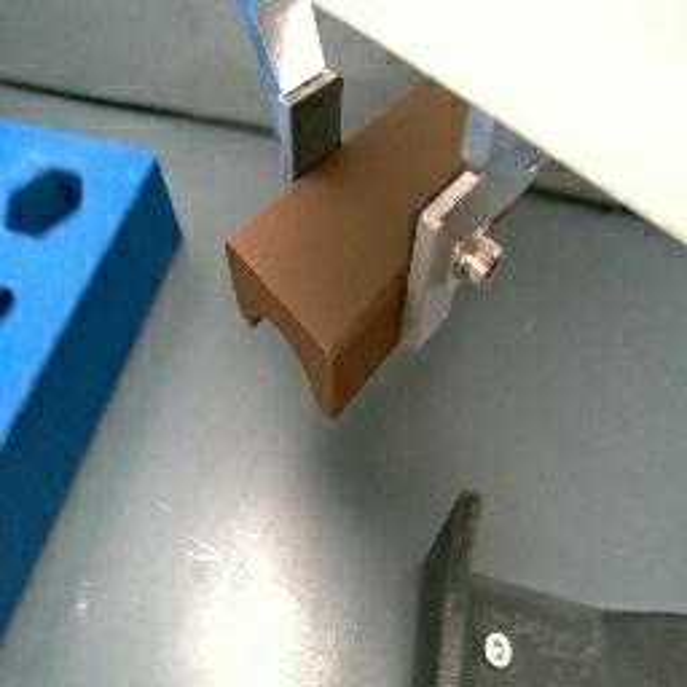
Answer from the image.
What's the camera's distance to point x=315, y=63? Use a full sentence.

From the lens, point x=315, y=63 is about 14.7cm away.

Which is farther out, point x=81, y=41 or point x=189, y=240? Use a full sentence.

From the camera's viewpoint, the farther of point x=81, y=41 and point x=189, y=240 is point x=81, y=41.

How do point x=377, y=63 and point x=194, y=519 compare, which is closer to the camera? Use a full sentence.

Of the two, point x=377, y=63 and point x=194, y=519, the one nearest the camera is point x=194, y=519.

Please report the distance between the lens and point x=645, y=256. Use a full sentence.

The distance from the camera to point x=645, y=256 is 27.5cm.

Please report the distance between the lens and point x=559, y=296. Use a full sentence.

The distance between the lens and point x=559, y=296 is 26.1cm.

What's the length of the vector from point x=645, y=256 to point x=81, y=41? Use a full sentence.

The 3D distance between point x=645, y=256 and point x=81, y=41 comes to 43.9cm.

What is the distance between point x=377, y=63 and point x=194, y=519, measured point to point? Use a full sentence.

Between point x=377, y=63 and point x=194, y=519, the distance is 25.4cm.

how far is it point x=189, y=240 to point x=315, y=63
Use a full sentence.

The real-world distance between point x=189, y=240 and point x=315, y=63 is approximately 16.5cm.

